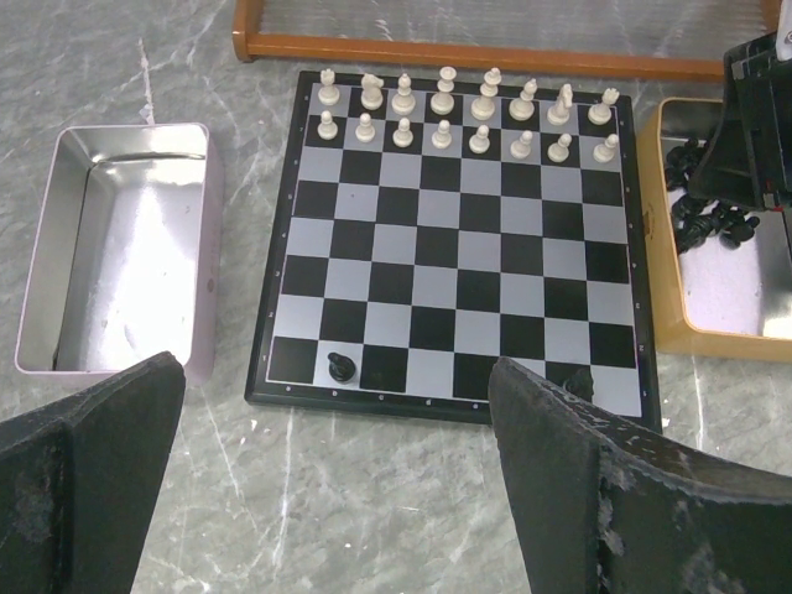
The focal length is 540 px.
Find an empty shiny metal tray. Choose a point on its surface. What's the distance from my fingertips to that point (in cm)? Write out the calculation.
Where the fingertips would meet: pixel (334, 363), depth ≈ 14.9 cm
Empty shiny metal tray: pixel (124, 248), depth ≈ 42.2 cm
Ahead = object depth - fingertip depth = 42.2 - 14.9 = 27.3 cm
Right of the fingertips ≈ -17.8 cm
Down from the fingertips ≈ -5.9 cm
Total distance = √(ahead² + right² + down²) = √(27.3² + (-17.8)² + (-5.9)²) = 33.1 cm
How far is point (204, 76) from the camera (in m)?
0.48
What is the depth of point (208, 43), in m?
0.49
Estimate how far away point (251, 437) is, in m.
0.37
